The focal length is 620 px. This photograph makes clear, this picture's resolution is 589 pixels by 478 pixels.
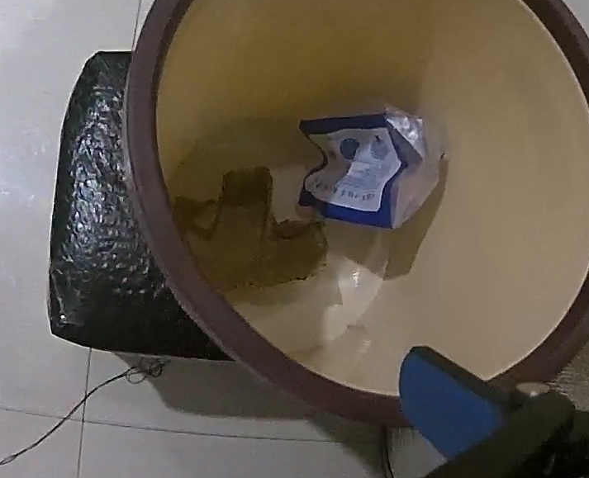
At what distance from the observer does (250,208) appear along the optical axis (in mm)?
479

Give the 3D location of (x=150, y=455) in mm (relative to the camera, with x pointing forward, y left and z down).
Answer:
(683, 163, 257)

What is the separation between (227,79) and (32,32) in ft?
1.569

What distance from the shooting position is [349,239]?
0.495 m

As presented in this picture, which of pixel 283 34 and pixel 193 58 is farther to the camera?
pixel 283 34

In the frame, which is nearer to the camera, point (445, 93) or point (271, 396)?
point (445, 93)

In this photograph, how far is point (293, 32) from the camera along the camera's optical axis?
0.362 meters

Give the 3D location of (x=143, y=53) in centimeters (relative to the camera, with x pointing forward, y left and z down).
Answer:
(23.0, 5.8, -7.3)

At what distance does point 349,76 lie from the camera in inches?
16.53

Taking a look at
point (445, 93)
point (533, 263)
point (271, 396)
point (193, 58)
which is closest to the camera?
point (193, 58)

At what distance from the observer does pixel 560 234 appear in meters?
0.317

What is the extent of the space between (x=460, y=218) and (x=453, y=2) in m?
0.149

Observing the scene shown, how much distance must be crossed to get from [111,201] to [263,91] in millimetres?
157

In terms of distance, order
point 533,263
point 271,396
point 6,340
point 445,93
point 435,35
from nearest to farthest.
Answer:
point 533,263 → point 435,35 → point 445,93 → point 6,340 → point 271,396

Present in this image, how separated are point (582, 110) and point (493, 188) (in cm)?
9.0

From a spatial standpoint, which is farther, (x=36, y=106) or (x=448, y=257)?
(x=36, y=106)

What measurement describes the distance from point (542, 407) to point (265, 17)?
290 mm

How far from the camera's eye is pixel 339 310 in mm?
493

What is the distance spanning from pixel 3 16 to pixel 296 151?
0.497m

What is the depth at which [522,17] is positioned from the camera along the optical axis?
31.0 centimetres

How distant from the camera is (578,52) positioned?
29.6 cm

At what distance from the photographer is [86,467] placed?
2.170 ft

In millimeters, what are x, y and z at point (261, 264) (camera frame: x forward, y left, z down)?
(482, 26, 20)
